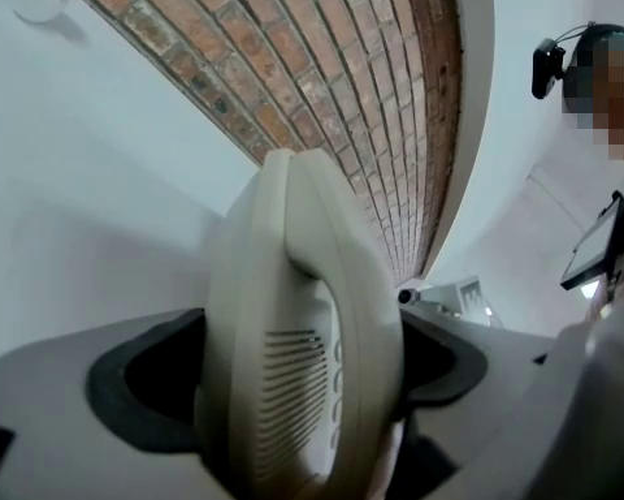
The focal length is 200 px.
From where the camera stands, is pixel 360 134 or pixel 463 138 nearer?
pixel 360 134

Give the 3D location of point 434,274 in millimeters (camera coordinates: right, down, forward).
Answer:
(2003, 442, 3018)

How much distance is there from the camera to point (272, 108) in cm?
33.2

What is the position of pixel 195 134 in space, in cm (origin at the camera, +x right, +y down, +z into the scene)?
(-18.6, -17.9, 24.7)

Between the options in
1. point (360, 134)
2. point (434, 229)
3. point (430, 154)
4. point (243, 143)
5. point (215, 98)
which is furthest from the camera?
point (434, 229)

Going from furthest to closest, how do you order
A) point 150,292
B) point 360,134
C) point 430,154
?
point 430,154 > point 360,134 > point 150,292

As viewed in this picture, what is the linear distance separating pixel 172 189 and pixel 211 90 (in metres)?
0.221

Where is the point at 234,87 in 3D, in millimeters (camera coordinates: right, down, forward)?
(-140, -294, 268)

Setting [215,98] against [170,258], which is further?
[215,98]

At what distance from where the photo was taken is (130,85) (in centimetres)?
13.0

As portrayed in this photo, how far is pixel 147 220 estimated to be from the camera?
165 mm

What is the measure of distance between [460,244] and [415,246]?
0.826 meters

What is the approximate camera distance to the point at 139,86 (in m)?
0.145

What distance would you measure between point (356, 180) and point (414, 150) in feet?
0.830

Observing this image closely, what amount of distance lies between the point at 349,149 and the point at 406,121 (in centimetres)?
21.3

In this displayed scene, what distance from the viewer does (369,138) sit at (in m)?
0.501

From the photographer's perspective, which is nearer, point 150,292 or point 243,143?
point 150,292

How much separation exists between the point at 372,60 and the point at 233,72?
1.015ft

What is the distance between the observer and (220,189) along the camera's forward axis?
0.932 ft

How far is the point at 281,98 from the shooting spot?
0.321m

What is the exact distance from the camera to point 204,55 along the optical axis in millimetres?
200

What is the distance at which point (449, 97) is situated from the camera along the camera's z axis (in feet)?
1.515

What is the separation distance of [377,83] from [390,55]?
0.077 meters
